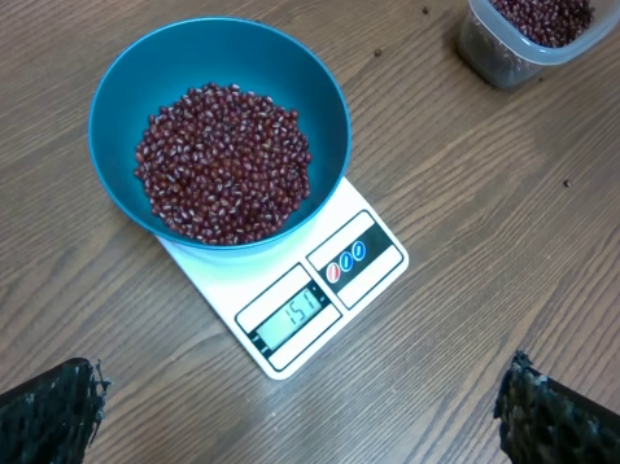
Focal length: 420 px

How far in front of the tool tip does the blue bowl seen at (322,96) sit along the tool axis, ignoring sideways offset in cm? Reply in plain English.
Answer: 24.6 cm ahead.
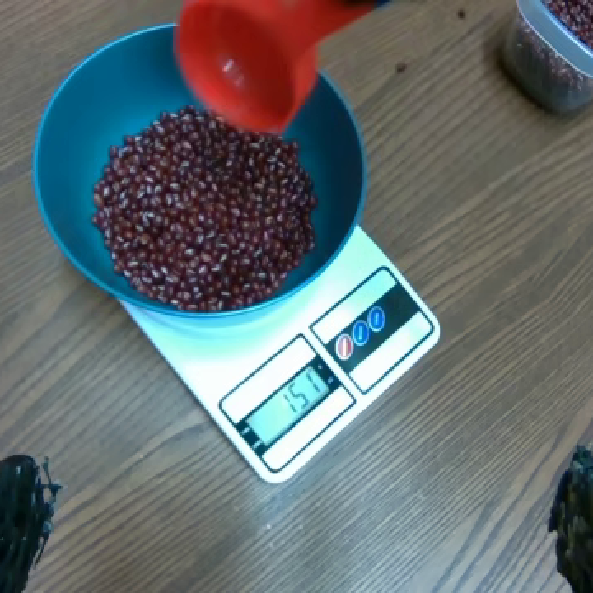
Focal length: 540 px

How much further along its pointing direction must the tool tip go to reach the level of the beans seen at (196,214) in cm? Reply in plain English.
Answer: That'd be 22.8 cm.
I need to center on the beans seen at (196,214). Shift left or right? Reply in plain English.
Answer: The beans seen at (196,214)? left.
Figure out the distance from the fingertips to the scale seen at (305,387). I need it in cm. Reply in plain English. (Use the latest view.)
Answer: 23.5 cm in a straight line.
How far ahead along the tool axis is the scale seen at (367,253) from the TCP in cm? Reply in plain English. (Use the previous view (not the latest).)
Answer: Close to 23.6 cm.
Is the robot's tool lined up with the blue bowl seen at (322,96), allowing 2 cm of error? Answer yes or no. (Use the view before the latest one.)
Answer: no
